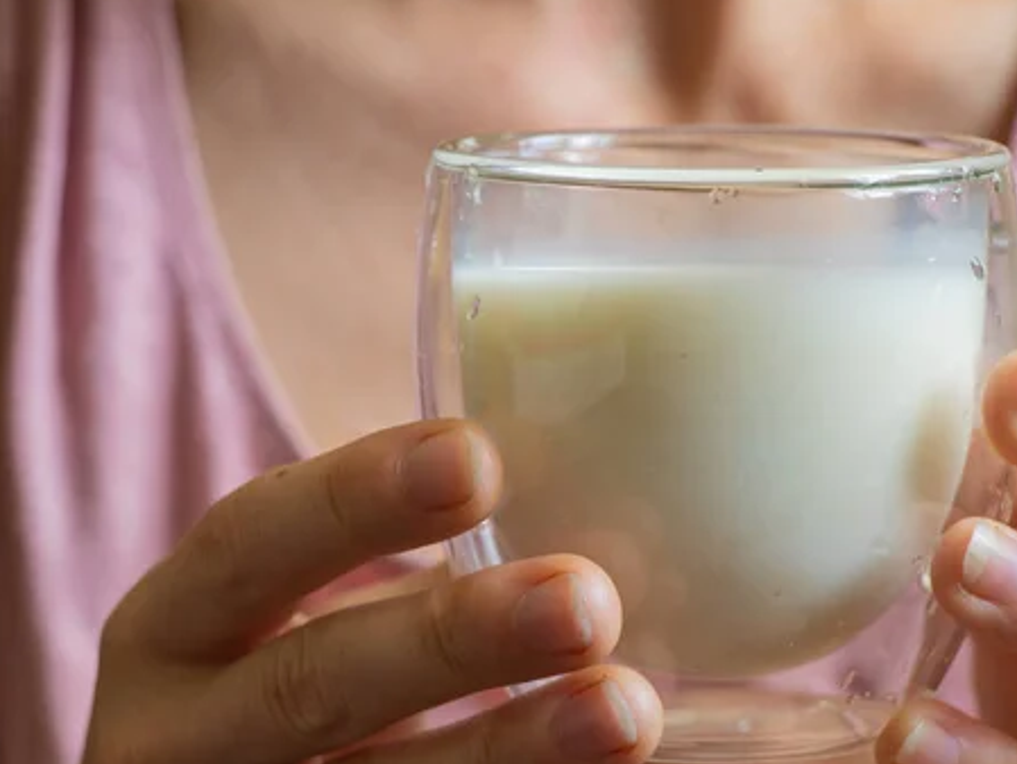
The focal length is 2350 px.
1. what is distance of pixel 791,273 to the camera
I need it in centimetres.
31.1
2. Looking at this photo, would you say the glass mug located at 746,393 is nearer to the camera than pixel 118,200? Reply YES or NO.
YES
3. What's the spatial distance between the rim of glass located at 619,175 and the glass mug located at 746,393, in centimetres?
3.3
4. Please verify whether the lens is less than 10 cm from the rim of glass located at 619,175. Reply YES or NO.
NO
